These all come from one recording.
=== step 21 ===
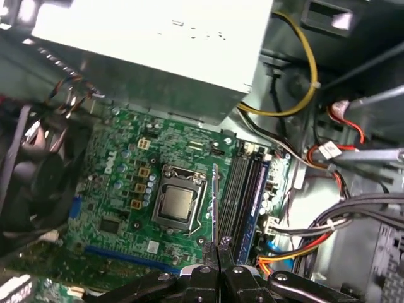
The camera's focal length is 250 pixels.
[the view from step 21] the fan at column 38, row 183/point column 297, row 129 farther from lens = Point column 297, row 129.
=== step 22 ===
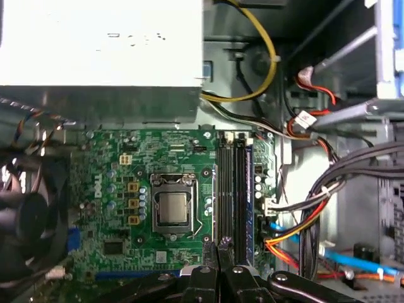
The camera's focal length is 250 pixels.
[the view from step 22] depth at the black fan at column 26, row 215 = 17.2 cm.
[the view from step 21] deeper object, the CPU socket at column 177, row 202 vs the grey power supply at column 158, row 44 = The CPU socket.
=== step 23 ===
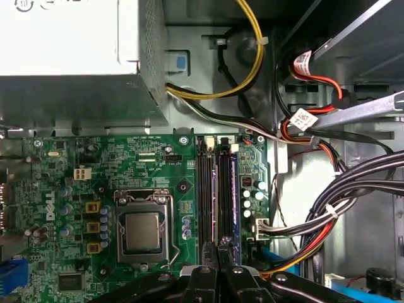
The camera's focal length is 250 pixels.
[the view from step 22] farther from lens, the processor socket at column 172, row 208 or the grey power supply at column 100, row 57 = The processor socket.
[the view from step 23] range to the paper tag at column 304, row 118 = 16.3 cm.
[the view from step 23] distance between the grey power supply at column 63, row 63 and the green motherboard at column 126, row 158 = 14.6 cm.
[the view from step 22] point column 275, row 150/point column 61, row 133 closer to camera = Point column 61, row 133.
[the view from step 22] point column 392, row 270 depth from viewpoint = 23.6 cm.
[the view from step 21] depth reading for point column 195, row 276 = 9.6 cm.
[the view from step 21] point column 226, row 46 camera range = 14.7 cm.
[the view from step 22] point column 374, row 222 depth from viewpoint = 31.4 cm.
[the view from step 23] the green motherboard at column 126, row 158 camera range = 23.1 cm.
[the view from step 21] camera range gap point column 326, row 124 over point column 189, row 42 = 15.4 cm.
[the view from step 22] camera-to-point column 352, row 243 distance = 31.1 cm.
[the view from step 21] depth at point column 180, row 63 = 14.6 cm.
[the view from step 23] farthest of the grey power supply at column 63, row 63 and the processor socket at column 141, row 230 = The processor socket.
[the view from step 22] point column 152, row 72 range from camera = 14.4 cm.
